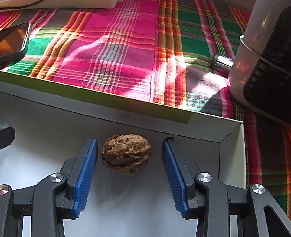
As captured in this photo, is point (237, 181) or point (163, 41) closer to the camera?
point (237, 181)

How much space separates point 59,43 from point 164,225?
0.693 ft

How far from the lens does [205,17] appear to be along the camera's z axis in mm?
264

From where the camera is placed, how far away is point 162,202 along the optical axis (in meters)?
0.12

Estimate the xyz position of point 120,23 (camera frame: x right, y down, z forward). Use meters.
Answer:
(-0.033, -0.127, 0.226)

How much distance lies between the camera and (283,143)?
156 millimetres

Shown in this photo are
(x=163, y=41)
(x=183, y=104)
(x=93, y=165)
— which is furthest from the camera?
(x=163, y=41)

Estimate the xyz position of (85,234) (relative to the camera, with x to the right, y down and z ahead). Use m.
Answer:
(-0.037, 0.080, 0.105)

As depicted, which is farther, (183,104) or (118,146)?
(183,104)

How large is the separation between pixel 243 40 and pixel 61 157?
0.578 feet

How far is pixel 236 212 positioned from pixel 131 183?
0.245 ft

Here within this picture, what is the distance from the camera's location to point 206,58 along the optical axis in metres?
0.21

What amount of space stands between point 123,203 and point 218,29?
267mm

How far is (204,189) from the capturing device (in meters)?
0.08

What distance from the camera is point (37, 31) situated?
0.21 meters

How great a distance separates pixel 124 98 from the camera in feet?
0.40

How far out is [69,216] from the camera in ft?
0.22
